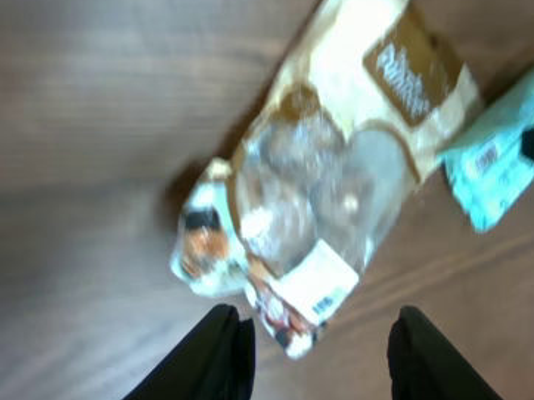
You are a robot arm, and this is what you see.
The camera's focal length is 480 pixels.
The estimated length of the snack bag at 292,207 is 194 mm.
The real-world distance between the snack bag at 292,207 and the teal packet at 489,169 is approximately 157 mm.
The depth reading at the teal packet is 338 mm.
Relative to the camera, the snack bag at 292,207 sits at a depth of 263 mm.
